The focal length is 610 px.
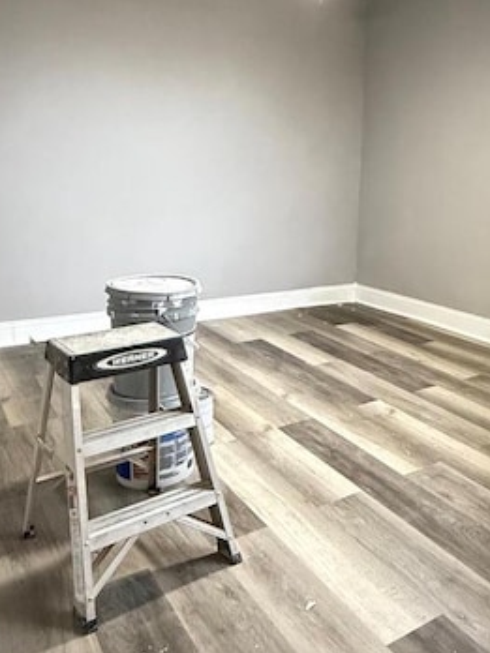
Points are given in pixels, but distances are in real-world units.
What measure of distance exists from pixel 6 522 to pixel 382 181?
141 inches

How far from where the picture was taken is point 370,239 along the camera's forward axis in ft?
16.3

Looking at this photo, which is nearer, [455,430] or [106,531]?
[106,531]

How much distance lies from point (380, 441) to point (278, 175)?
2.67 meters

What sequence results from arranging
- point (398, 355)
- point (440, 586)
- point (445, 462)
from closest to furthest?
point (440, 586), point (445, 462), point (398, 355)

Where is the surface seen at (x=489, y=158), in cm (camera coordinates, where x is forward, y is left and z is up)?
(377, -167, 115)

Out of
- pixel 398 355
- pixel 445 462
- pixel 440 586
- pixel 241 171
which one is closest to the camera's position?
pixel 440 586

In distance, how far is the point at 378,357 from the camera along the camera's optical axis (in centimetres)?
377

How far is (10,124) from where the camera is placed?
154 inches

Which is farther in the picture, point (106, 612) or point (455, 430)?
point (455, 430)

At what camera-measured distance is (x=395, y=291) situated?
4795 millimetres

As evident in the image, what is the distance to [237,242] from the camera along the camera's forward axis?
185 inches

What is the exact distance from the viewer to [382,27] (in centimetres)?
447

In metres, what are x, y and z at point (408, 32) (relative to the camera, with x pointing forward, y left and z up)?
(4.23, -1.25, 2.26)

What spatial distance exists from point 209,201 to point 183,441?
256cm

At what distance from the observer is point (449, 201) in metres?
4.15

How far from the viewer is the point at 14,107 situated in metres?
3.88

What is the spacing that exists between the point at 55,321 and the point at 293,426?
6.71 ft

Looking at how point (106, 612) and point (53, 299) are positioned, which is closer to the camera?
point (106, 612)

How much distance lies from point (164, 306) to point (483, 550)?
1432mm

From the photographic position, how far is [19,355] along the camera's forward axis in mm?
3998

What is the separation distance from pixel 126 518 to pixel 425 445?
1.29 m

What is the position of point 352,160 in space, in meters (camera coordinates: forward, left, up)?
(4.93, -0.93, 1.43)
